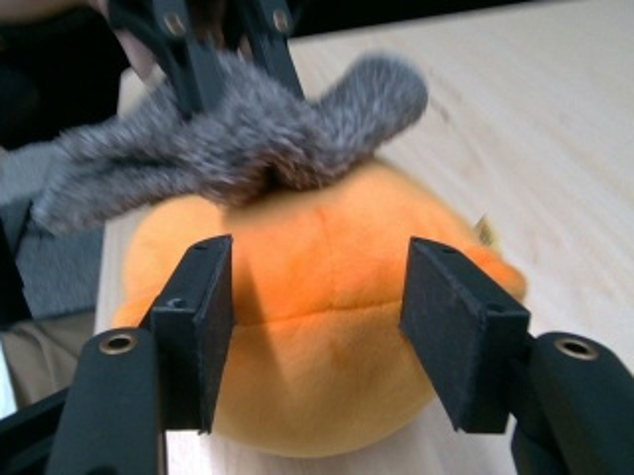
### Camera-to-surface at (317, 373) range? Tell me briefly.
Maybe 10.2cm.

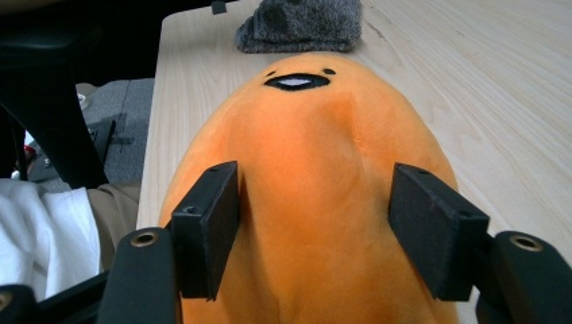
### Camera-to-surface at (418, 211) range? Tell me briefly.
Maybe 8.1cm.

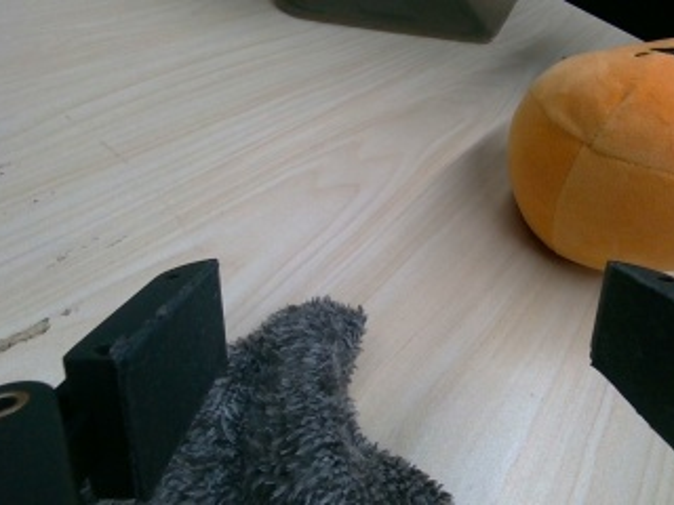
### Camera-to-surface at (268, 32) range? Tell me briefly.
Maybe 32.8cm.

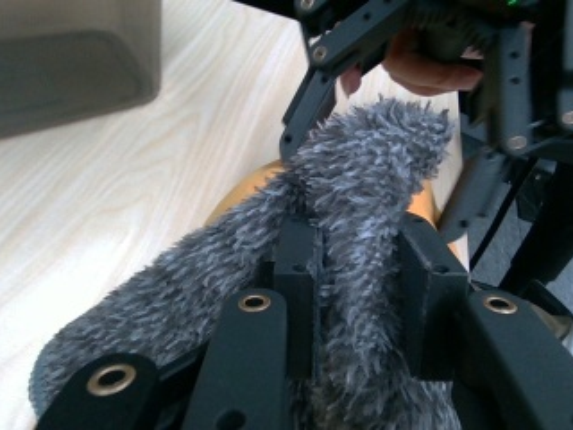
### Camera-to-surface at (461, 224) range? Tell me briefly.
Maybe 14.0cm.

